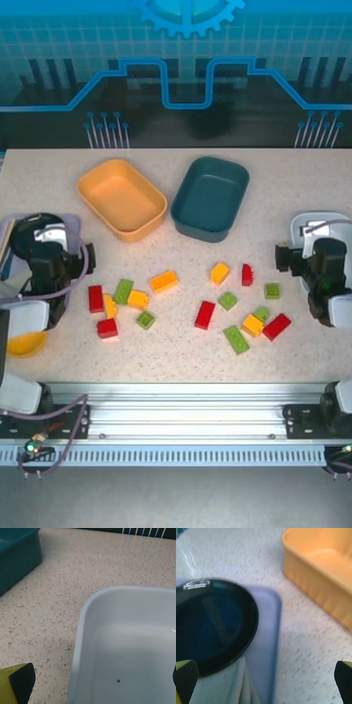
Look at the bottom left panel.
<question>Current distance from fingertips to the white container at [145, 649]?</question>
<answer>11.2 cm</answer>
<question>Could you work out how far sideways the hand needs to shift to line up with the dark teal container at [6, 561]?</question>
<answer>left by 13.9 cm</answer>
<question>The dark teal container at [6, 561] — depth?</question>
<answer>20.3 cm</answer>
